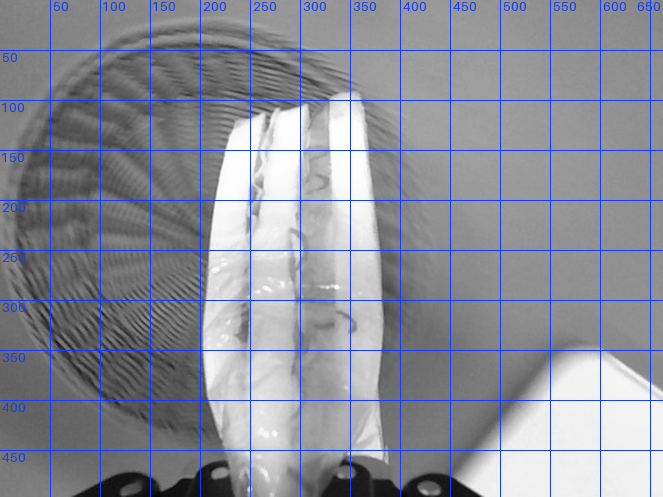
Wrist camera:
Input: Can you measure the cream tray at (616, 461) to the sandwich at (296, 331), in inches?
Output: I'd say 15 inches.
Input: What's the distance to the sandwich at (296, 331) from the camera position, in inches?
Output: Roughly 5 inches from the viewpoint.
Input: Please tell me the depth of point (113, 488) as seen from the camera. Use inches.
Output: Looks like 4 inches.
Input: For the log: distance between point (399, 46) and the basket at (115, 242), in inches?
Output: approx 10 inches
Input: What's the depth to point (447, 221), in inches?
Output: It's about 15 inches away.
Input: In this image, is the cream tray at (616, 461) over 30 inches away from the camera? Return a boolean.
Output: false
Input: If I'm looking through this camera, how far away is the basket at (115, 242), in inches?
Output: It's 15 inches away.
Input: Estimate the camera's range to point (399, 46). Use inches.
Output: That's 14 inches.
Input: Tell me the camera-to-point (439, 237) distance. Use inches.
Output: That's 15 inches.
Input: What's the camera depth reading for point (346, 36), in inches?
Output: Roughly 14 inches.
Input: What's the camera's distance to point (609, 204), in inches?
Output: Roughly 14 inches.
